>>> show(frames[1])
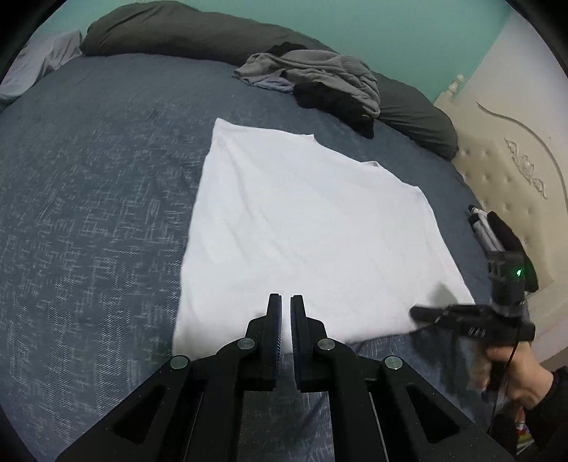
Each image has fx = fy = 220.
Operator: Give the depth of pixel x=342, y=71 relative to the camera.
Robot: Measured from the camera, pixel x=342, y=71 is 54.6 cm away.
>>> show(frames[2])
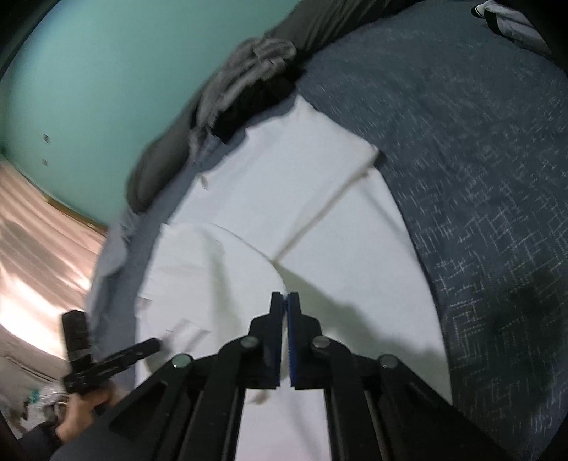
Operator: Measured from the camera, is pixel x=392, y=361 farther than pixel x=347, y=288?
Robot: Nope
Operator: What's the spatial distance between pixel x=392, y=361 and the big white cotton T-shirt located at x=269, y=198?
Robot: Going straight from pixel x=392, y=361 to the big white cotton T-shirt located at x=269, y=198 covers 21.1 cm.
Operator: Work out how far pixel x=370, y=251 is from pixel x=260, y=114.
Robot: The vector from pixel x=370, y=251 to pixel x=260, y=114 has a length of 51.2 cm.
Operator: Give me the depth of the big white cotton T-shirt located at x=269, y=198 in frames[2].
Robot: The z-distance from the camera to the big white cotton T-shirt located at x=269, y=198 in frames[2] is 24.5 cm.
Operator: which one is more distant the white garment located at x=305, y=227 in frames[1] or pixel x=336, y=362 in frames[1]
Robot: Between the white garment located at x=305, y=227 in frames[1] and pixel x=336, y=362 in frames[1], the greater distance from the camera belongs to the white garment located at x=305, y=227 in frames[1].
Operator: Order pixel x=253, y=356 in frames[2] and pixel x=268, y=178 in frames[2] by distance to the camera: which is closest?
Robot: Comparing pixel x=253, y=356 in frames[2] and pixel x=268, y=178 in frames[2], the smaller distance from the camera belongs to pixel x=253, y=356 in frames[2].
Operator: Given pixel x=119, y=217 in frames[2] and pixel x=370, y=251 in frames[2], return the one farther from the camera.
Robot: Comparing pixel x=370, y=251 in frames[2] and pixel x=119, y=217 in frames[2], the more distant object is pixel x=119, y=217 in frames[2].
